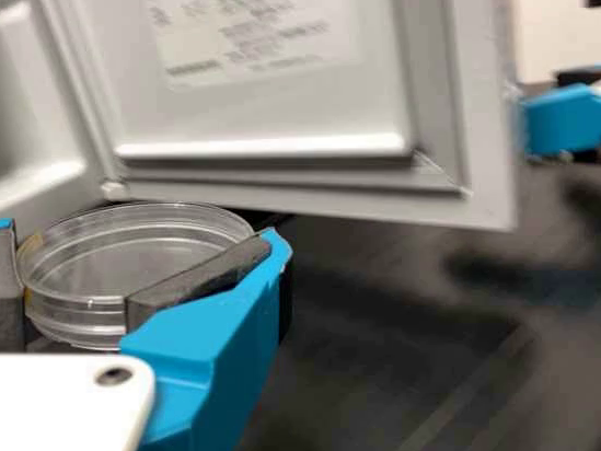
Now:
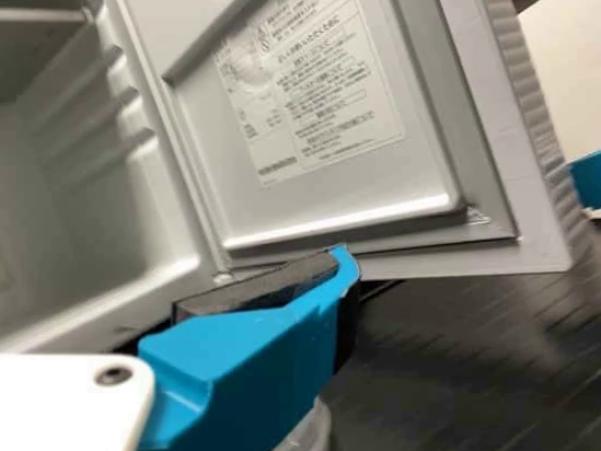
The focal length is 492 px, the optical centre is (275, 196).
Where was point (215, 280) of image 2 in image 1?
[102, 188]
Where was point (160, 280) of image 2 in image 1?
[34, 186]
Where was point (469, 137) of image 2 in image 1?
[437, 73]
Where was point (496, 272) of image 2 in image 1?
[434, 222]
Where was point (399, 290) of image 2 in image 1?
hidden
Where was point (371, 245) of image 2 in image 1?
[300, 177]
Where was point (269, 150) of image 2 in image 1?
[184, 46]
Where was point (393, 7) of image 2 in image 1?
out of view
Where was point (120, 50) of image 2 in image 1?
out of view
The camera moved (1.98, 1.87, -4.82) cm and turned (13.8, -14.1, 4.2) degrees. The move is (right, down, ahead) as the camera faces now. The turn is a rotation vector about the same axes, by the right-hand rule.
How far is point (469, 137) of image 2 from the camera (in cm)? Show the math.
Match in image 1: (437, 73)
Lens distortion: small
Without the rotation = (437, 73) rotated by (-13.8, 14.1, -4.2) degrees = (571, 170)
Shift in x = 571 - 469 = 102 px
Pixels from centre = 571 - 275 = 296 px
Depth = (focal length * move right - pixels from centre * move ahead) / shift = (492 * 1.98 - 296 * (-4.82)) / 102 = (974.16 - (-1426.72)) / 102 = 2400.88 / 102 = 23.5 cm
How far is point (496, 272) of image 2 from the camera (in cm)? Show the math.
Match in image 1: (434, 222)
Lens distortion: small
Without the rotation = (434, 222) rotated by (-13.8, 14.1, -4.2) degrees = (601, 338)
Shift in x = 601 - 496 = 105 px
Pixels from centre = 601 - 275 = 326 px
Depth = (focal length * move right - pixels from centre * move ahead) / shift = (492 * 1.98 - 326 * (-4.82)) / 105 = (974.16 - (-1571.32)) / 105 = 2545.48 / 105 = 24.2 cm
